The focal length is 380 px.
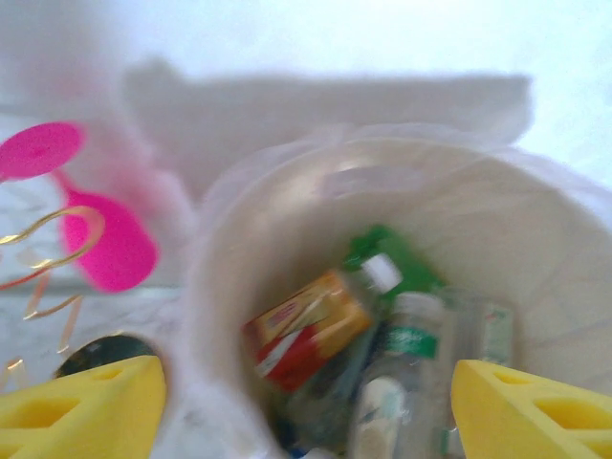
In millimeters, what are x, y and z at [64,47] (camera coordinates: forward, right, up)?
(302, -195, 150)

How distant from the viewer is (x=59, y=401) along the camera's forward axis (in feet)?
0.232

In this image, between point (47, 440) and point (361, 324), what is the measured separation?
0.253m

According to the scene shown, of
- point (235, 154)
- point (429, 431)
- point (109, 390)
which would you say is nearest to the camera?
point (109, 390)

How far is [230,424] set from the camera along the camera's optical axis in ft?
0.674

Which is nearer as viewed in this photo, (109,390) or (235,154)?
(109,390)

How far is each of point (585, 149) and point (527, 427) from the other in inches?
16.19

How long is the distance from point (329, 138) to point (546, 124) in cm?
21.8

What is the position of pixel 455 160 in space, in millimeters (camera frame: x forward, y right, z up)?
(286, 114, 55)

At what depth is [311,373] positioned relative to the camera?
0.298m

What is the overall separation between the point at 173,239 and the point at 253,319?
23.7cm

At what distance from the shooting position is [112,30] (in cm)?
29.1

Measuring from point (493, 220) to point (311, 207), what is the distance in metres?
0.141

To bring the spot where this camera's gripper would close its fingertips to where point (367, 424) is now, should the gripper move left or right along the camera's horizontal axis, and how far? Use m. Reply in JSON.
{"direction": "right", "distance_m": 0.044}

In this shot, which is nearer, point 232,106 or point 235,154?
point 232,106

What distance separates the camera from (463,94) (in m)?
0.330

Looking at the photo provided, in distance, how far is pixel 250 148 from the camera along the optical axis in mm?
379

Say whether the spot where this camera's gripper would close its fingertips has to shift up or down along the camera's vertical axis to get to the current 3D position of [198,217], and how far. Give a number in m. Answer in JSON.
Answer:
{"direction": "up", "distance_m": 0.046}

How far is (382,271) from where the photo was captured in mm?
303

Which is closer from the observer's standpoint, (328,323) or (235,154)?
(328,323)

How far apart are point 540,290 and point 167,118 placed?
343mm

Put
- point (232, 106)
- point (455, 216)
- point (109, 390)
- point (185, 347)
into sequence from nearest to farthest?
point (109, 390)
point (185, 347)
point (455, 216)
point (232, 106)

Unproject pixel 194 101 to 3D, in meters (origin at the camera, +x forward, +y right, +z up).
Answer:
(0.338, -0.100, 0.118)

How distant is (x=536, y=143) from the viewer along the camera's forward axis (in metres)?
0.369

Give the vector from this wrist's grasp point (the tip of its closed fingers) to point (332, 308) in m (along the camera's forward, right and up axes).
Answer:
(0.196, 0.020, -0.022)

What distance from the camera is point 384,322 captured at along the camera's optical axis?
1.029 ft

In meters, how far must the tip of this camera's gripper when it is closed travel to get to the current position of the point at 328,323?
0.198
